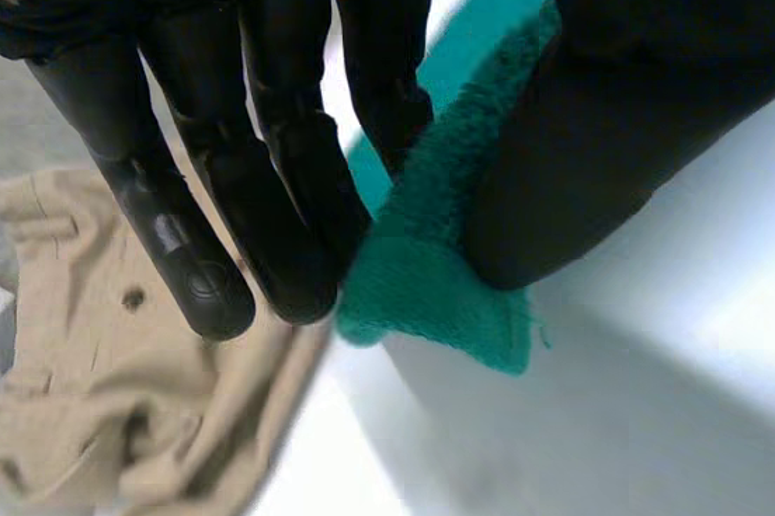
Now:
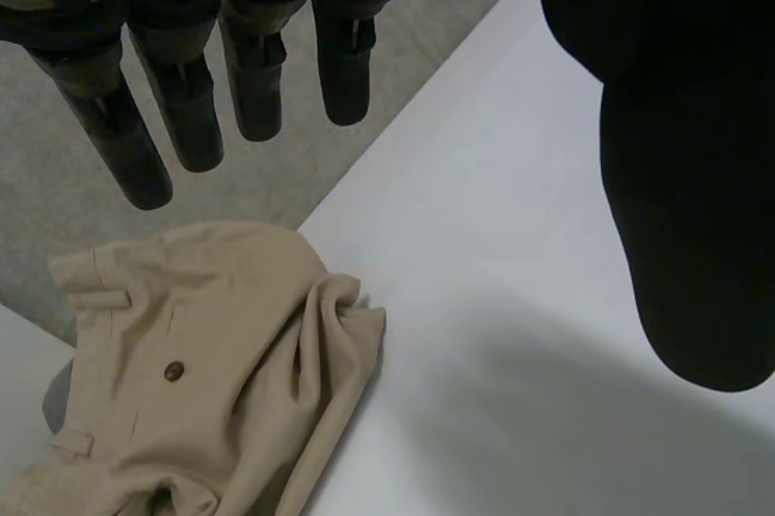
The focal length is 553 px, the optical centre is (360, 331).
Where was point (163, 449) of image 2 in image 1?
[136, 371]
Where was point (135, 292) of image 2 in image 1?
[81, 218]
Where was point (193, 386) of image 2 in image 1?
[156, 311]
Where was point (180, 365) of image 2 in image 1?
[139, 291]
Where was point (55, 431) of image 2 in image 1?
[4, 371]
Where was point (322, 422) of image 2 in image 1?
[299, 336]
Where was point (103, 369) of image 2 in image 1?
[53, 302]
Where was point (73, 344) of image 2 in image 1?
[10, 283]
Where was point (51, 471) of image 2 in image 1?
[7, 410]
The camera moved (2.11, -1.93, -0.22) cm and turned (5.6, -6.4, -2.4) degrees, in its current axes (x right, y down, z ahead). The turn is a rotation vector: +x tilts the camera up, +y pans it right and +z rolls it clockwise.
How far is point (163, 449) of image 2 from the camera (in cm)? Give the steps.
In image 1: (136, 371)
Lens distortion: small
With the camera's turn undone = (136, 371) rotated by (-5.6, 6.4, 2.4) degrees = (201, 415)
Shift in x = 201 − 163 = 38 px
Pixels from centre = 201 − 360 = -159 px
Depth = (focal length × move right − pixels from centre × move ahead) ÷ shift = (553 × 2.11 − (-159) × (-0.22)) ÷ 38 = (1166.83 − 34.98) ÷ 38 = 1131.85 ÷ 38 = 29.8 cm
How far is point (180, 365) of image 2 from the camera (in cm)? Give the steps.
In image 1: (139, 291)
Lens distortion: small
With the camera's turn undone = (139, 291) rotated by (-5.6, 6.4, 2.4) degrees = (209, 338)
Shift in x = 209 − 180 = 29 px
Pixels from centre = 209 − 360 = -151 px
Depth = (focal length × move right − pixels from centre × move ahead) ÷ shift = (553 × 2.11 − (-151) × (-0.22)) ÷ 29 = (1166.83 − 33.22) ÷ 29 = 1133.61 ÷ 29 = 39.1 cm
